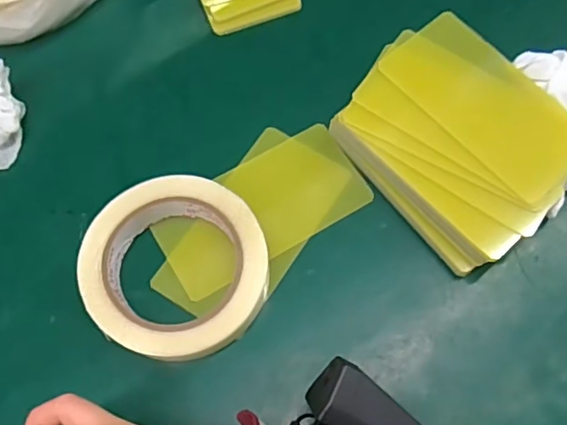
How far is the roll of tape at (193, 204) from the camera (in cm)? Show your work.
Edge pixels: (76, 272), (269, 272)
Real size ≈ 11.9 cm
Apparent size = 269 - 76 = 193 px
Focal length ≈ 540 px
Distance = focal length * real size / apparent size = 540 * 11.9 / 193 = 33.3 cm
